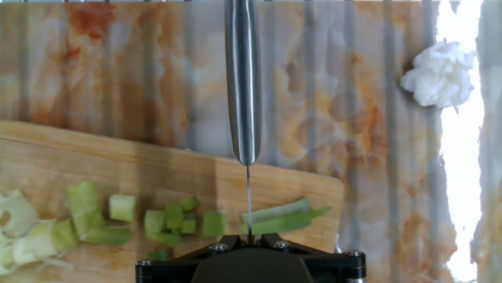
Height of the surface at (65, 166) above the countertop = 0.7 in
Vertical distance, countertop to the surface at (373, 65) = 0.0 in
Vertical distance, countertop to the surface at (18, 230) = 1.2 in
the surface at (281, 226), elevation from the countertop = 0.8 in
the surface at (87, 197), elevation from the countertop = 1.3 in
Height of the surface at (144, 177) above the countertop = 0.6 in
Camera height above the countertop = 13.9 in
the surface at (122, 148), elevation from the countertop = 0.6 in
